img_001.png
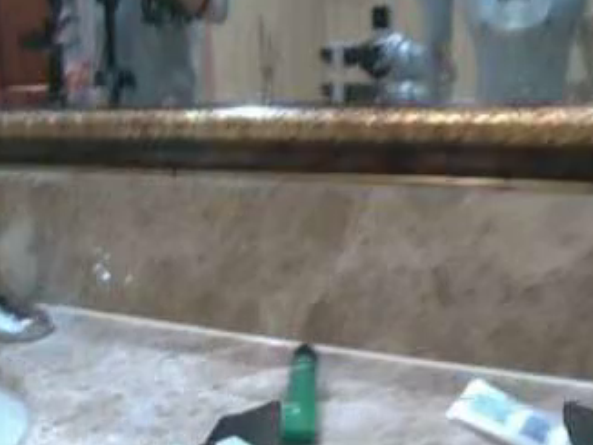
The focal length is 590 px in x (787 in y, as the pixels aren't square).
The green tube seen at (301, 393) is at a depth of 0.470 metres.
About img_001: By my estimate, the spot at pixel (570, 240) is 0.462 metres from the camera.
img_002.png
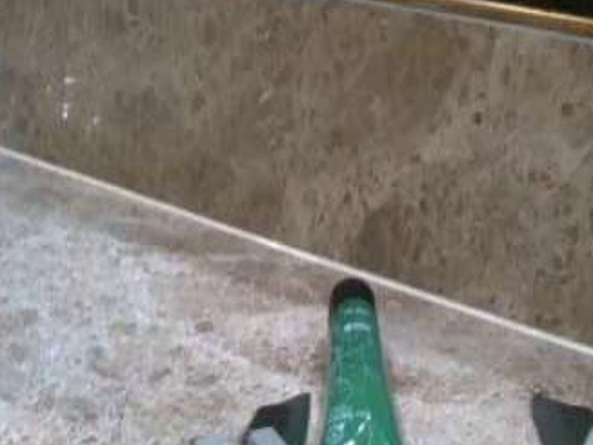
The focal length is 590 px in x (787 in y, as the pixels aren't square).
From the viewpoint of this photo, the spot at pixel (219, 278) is 0.347 metres away.
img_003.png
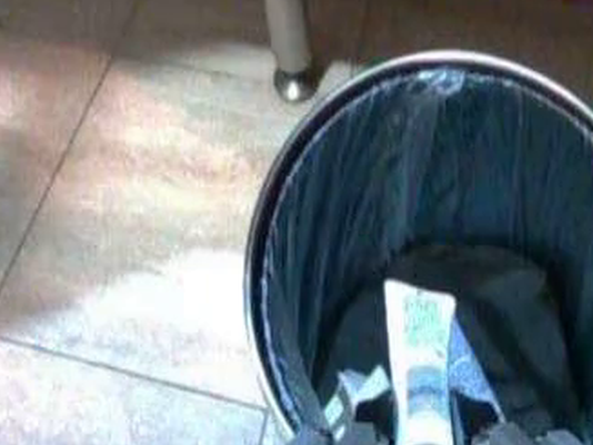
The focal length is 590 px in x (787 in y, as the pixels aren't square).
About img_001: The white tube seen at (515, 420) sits 0.400 metres from the camera.
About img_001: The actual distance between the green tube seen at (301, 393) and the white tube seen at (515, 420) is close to 0.165 metres.
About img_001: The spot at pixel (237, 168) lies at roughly 0.613 metres from the camera.
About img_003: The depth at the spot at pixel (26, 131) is 0.803 metres.
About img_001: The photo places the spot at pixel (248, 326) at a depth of 0.627 metres.
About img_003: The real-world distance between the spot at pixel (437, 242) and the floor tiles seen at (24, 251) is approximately 0.494 metres.
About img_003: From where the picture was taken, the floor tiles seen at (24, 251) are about 0.724 metres away.
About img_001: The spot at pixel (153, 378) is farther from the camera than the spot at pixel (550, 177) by 0.094 metres.
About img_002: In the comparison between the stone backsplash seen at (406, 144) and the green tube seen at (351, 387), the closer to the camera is the green tube.
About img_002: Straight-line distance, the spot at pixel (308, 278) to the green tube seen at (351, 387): 0.119 metres.
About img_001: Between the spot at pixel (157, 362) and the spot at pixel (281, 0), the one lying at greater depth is the spot at pixel (281, 0).
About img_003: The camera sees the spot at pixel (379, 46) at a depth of 0.790 metres.
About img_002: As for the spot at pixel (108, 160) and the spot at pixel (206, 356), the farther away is the spot at pixel (108, 160).
